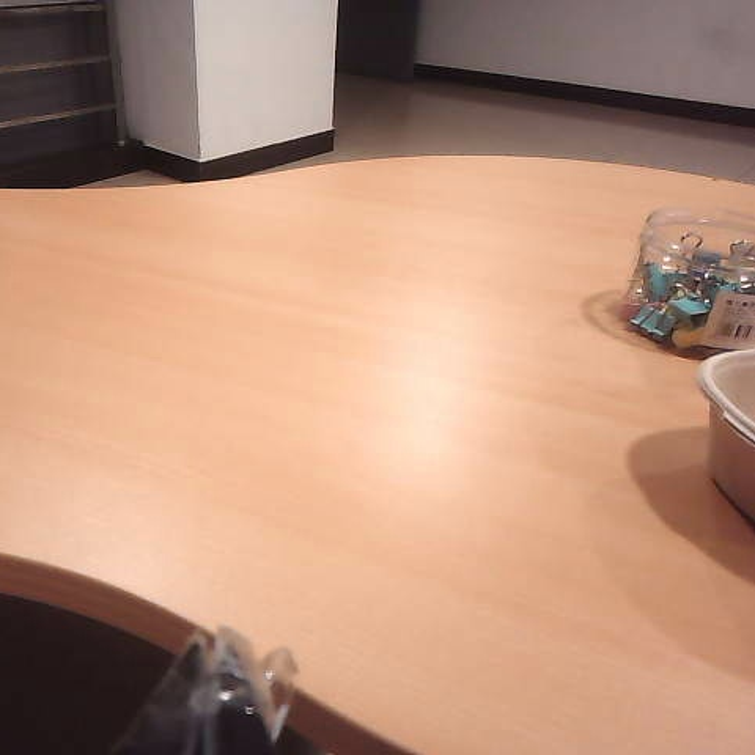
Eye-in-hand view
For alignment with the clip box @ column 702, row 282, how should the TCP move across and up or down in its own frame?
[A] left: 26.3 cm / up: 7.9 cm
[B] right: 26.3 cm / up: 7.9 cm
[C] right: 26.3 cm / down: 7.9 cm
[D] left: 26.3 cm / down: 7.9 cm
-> C
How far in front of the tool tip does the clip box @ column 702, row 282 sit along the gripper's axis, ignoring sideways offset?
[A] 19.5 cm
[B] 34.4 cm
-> B
